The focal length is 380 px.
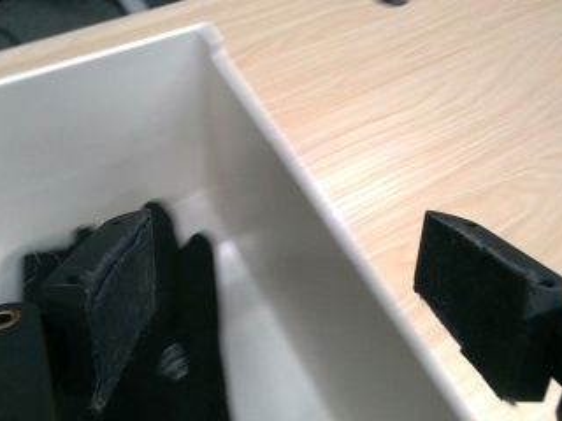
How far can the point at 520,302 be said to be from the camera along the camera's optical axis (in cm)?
7.1

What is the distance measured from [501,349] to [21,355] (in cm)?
8.3

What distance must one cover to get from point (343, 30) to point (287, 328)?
32.7 centimetres

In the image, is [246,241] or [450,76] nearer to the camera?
[246,241]

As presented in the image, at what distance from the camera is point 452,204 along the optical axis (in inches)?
13.27

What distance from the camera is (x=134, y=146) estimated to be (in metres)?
0.218

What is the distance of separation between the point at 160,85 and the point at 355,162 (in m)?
0.199

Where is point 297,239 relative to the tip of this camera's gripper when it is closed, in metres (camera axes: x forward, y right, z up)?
(0.084, 0.007, -0.007)

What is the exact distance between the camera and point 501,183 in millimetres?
357

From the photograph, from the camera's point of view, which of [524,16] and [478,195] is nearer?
[478,195]

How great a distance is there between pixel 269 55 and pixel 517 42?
0.971 ft

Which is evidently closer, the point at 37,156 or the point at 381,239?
the point at 37,156

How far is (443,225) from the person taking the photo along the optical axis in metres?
0.091

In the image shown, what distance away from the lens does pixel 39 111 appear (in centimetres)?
16.7

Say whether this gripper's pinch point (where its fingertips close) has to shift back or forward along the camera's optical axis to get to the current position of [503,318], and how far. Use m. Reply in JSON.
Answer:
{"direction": "back", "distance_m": 0.038}

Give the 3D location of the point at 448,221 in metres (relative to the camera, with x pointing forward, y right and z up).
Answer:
(0.091, 0.039, -0.003)

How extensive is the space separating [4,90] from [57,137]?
0.036 meters

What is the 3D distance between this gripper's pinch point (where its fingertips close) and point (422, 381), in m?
0.087

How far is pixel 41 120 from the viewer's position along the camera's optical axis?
172 mm

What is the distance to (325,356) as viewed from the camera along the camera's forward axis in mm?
232

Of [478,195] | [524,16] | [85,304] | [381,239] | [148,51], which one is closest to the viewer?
[85,304]

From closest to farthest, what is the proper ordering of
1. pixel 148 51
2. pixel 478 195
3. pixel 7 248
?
pixel 148 51 → pixel 7 248 → pixel 478 195

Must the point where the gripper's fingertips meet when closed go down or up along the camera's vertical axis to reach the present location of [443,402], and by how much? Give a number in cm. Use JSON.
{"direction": "down", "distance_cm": 6.2}

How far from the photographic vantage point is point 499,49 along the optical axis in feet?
1.469

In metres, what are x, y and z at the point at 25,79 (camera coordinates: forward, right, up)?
(0.152, -0.107, 0.055)

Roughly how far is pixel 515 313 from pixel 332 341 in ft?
0.498

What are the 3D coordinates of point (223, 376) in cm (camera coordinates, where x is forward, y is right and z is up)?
(24.4, -3.7, -10.8)
